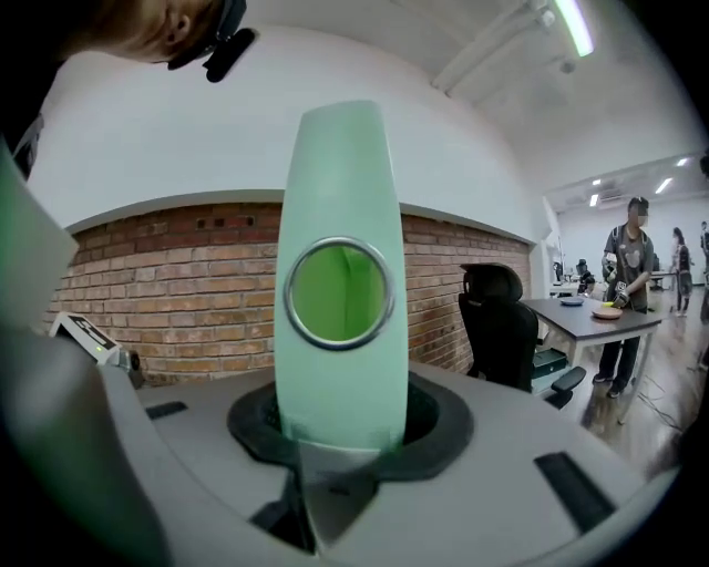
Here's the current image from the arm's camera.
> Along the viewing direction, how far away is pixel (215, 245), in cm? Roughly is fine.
Approximately 51 cm.
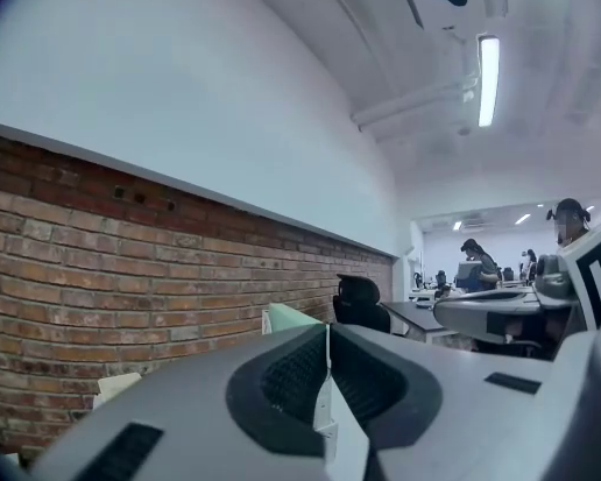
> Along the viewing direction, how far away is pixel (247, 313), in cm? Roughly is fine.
Approximately 79 cm.
